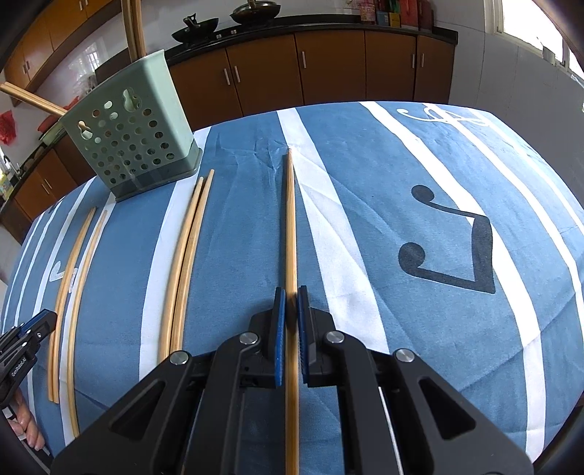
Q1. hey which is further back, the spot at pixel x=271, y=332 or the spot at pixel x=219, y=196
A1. the spot at pixel x=219, y=196

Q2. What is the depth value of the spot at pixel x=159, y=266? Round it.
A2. 6 inches

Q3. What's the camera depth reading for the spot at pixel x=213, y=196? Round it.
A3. 8 inches

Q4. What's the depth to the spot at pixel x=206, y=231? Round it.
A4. 7 inches

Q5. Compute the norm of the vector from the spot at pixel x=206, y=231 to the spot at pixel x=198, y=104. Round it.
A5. 51 inches

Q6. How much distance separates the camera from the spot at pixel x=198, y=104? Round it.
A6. 43 inches

